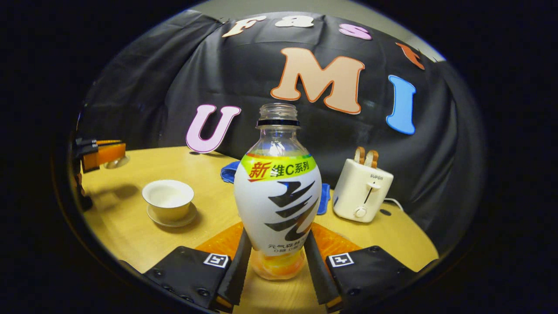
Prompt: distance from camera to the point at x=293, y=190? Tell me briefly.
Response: The depth is 77 mm.

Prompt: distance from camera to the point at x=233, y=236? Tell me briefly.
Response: The depth is 99 mm.

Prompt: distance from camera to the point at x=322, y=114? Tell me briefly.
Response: The depth is 561 mm.

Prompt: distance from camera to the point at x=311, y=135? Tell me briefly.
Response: The depth is 607 mm.

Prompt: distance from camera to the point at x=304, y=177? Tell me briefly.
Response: The depth is 82 mm.

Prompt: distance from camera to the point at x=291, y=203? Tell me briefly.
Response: The depth is 77 mm.

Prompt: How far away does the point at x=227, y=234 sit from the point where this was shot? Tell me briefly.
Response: 101 mm, roughly.

